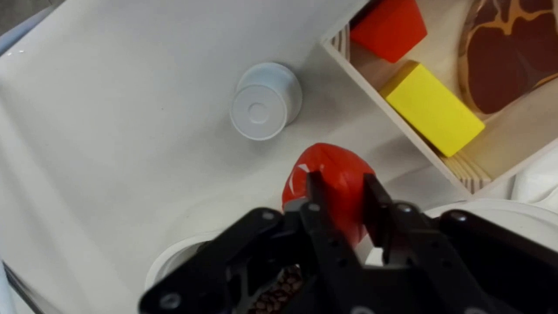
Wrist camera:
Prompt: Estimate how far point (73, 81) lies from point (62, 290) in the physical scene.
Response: Approximately 9.2 inches.

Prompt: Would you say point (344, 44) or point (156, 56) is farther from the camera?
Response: The more distant is point (156, 56).

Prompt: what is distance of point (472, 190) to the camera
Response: Estimated at 7.2 inches.

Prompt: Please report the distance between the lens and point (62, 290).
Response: Point (62, 290) sits about 13.7 inches away.

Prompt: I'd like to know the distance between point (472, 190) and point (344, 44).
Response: The distance is about 4.4 inches.

